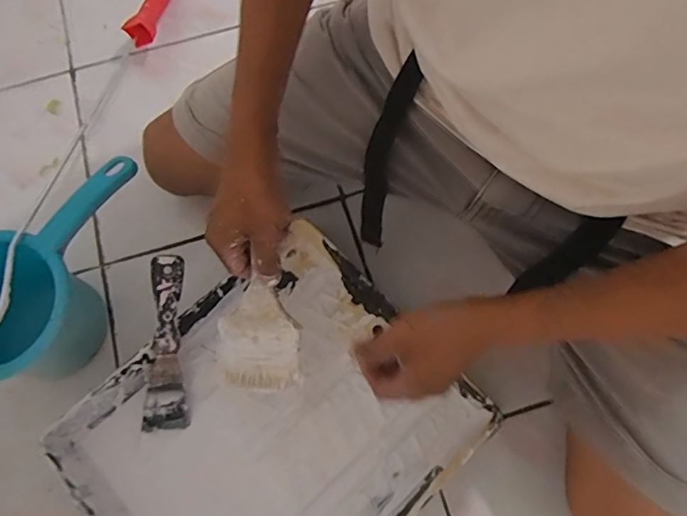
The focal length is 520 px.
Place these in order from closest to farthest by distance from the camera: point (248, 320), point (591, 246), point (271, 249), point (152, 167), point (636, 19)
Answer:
point (636, 19), point (591, 246), point (271, 249), point (248, 320), point (152, 167)

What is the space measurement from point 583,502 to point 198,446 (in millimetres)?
368

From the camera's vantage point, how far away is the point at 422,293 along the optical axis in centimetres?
56.7

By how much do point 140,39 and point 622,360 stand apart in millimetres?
676

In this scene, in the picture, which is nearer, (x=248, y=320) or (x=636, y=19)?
(x=636, y=19)

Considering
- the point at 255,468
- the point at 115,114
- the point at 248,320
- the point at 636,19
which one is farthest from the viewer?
the point at 115,114

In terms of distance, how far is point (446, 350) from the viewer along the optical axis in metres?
0.389

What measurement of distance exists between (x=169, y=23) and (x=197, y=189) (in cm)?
30.6

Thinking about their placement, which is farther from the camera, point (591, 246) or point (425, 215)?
point (425, 215)

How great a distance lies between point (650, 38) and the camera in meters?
0.217

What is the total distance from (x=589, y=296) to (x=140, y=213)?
524 mm

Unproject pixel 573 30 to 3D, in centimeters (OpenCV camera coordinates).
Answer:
(10.4, -10.2, 23.6)

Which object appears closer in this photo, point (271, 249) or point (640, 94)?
point (640, 94)

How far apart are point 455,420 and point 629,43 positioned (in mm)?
395

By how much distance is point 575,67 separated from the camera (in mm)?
247

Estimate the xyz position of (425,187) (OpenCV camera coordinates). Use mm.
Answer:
(72, -62, 461)

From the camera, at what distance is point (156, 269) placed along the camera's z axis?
0.504 meters

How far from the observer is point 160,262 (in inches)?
19.86

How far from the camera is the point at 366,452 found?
525mm

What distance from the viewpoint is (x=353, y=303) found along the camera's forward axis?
0.568 m

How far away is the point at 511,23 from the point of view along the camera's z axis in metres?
0.254

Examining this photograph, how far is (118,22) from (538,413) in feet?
2.533

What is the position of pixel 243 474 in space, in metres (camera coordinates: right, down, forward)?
(-0.101, 0.218, 0.527)
